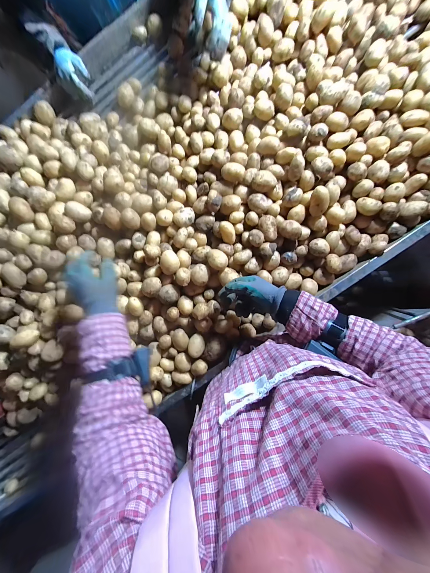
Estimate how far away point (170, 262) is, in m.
0.54
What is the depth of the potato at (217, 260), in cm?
54.8
